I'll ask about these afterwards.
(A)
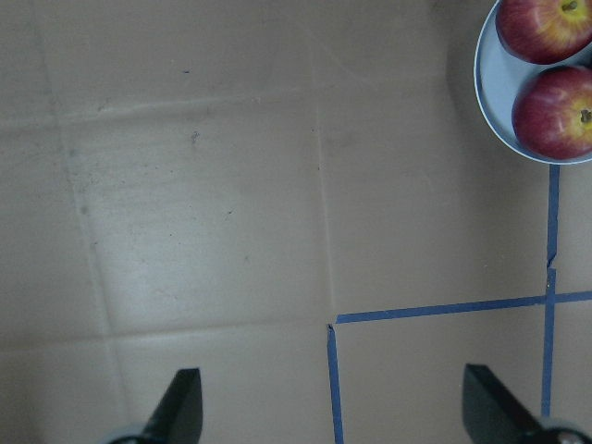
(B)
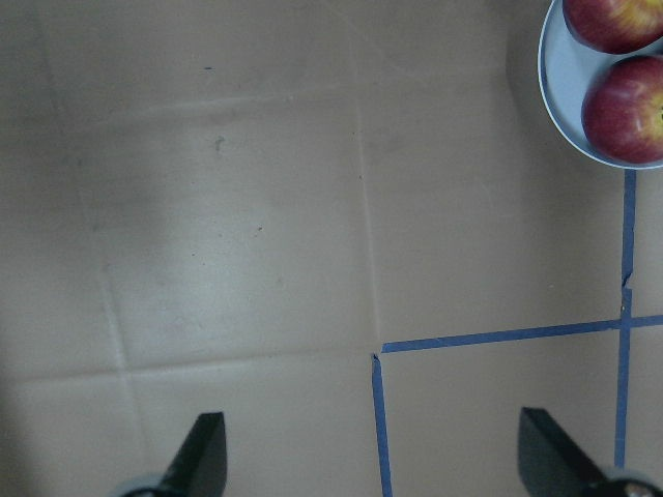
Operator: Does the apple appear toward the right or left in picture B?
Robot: right
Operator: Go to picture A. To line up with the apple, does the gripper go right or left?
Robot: right
